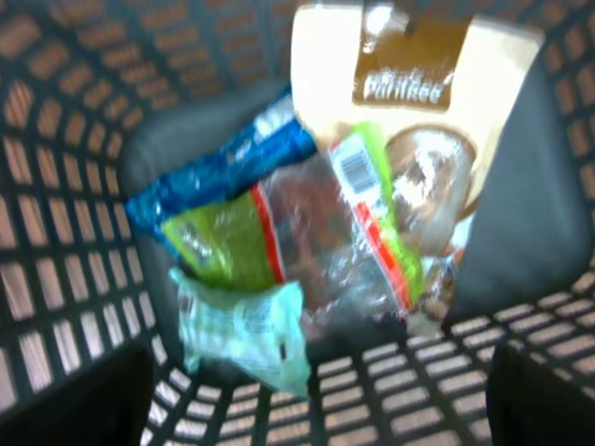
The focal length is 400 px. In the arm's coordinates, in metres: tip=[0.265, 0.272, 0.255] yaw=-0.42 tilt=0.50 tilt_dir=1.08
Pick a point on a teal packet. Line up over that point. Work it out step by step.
Teal packet: pixel (239, 326)
Where the gripper would land: (301, 288)
Error right in the image ≈ -0.039 m
Error up in the image ≈ -0.025 m
Image right, in the arm's axes = (cos(yaw), sin(yaw)) = (cos(-0.42), sin(-0.42)) = (0.913, -0.408)
Image up, in the arm's axes = (-sin(yaw), cos(yaw)) = (0.408, 0.913)
Move = error right × image right + error up × image up = -0.039 × (0.913, -0.408) + (-0.025) × (0.408, 0.913) = (-0.046, -0.007) m
Target = tip + move = (0.265, 0.272) + (-0.046, -0.007) = (0.219, 0.265) m
Length of the move = √((-0.046)² + (-0.007)²) = 0.047 m
Lined up to begin with (within 0.02 m)? 0.047 ≥ 0.02, so no
